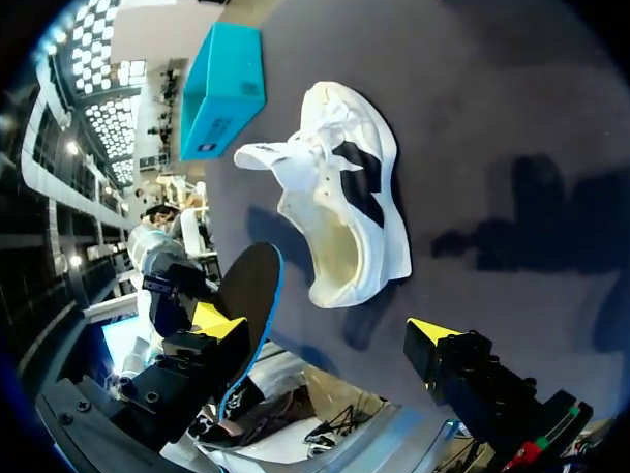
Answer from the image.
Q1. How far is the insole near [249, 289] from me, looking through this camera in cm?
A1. 19.1

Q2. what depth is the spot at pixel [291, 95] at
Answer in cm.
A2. 35.4

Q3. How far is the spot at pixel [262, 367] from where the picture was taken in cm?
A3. 128.1

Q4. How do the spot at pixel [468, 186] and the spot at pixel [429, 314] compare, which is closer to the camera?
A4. spot at pixel [468, 186]

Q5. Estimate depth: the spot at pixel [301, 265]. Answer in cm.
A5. 42.5

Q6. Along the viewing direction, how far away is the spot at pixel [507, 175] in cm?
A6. 14.6

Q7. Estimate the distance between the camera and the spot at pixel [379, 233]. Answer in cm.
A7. 21.2

